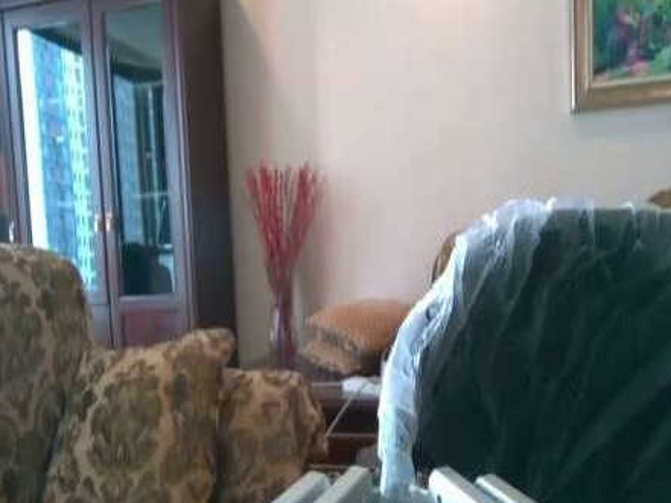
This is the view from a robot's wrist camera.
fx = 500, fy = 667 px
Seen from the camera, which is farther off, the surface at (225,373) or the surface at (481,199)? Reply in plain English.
The surface at (481,199) sits farther back.
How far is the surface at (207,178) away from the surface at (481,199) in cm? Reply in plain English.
Close to 136 cm.
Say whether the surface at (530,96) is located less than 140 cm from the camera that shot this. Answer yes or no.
No
